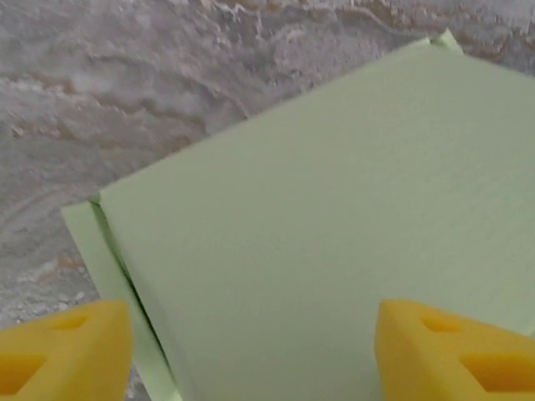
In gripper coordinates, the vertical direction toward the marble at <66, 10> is up.
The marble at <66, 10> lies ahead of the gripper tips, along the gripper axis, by 5.4 in.
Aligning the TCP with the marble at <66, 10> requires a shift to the left.
